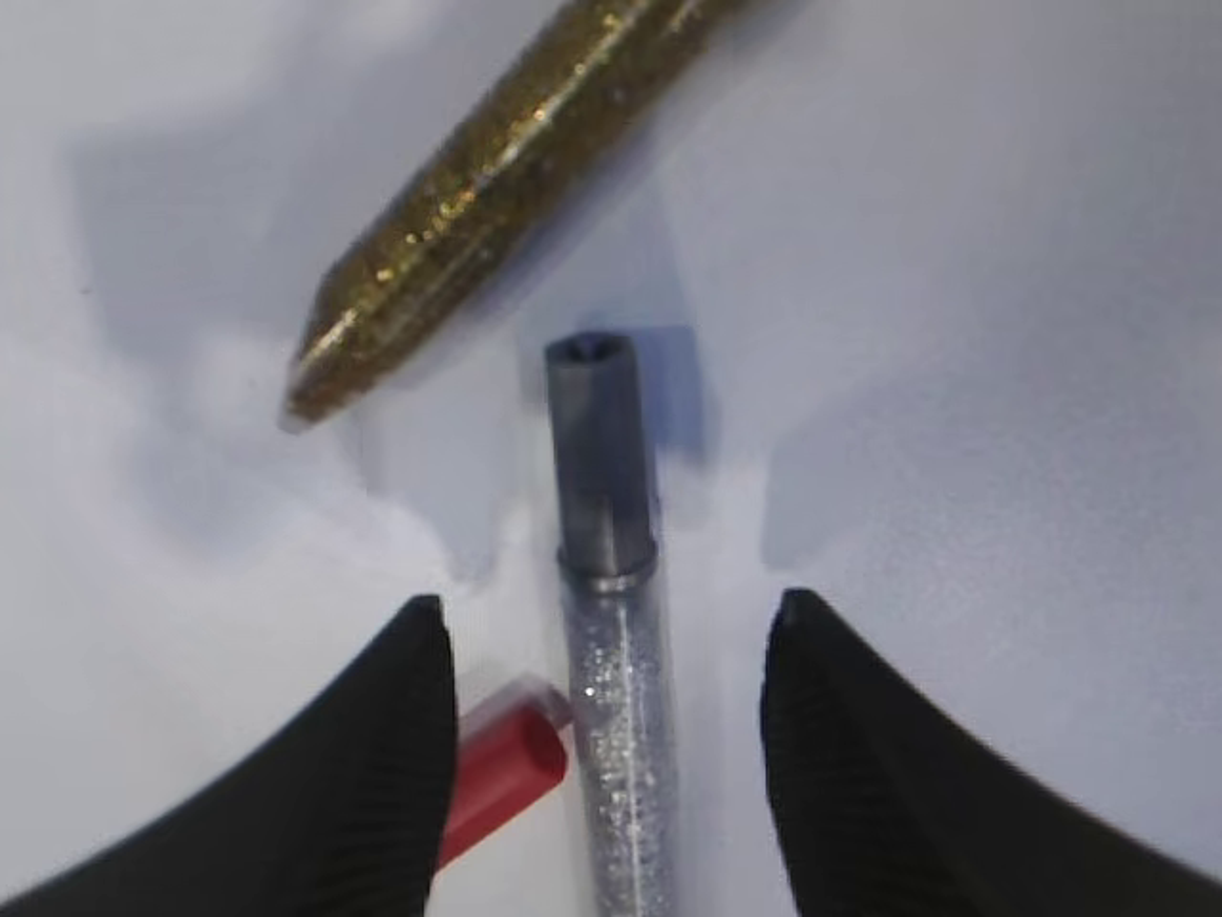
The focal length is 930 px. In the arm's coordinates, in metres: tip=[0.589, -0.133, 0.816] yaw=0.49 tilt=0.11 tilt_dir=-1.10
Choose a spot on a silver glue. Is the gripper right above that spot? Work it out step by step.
Silver glue: pixel (615, 669)
Spot straight below the gripper: (605, 600)
Gap right in the picture ≈ 0.002 m
Gap up in the picture ≈ -0.013 m
Picture right, in the arm's axes = (cos(yaw), sin(yaw)) = (cos(0.49), sin(0.49)) = (0.882, 0.471)
Picture up, in the arm's axes = (-sin(yaw), cos(yaw)) = (-0.471, 0.882)
Move = gap right · picture right + gap up · picture up = 0.002 · (0.882, 0.471) + (-0.013) · (-0.471, 0.882) = (0.008, -0.011) m
Target = tip + move = (0.589, -0.133) + (0.008, -0.011) = (0.597, -0.144) m
Distance to move = √(0.008² + (-0.011)²) = 0.014 m
Lined up (within 0.02 m)? 0.014 < 0.02, so yes
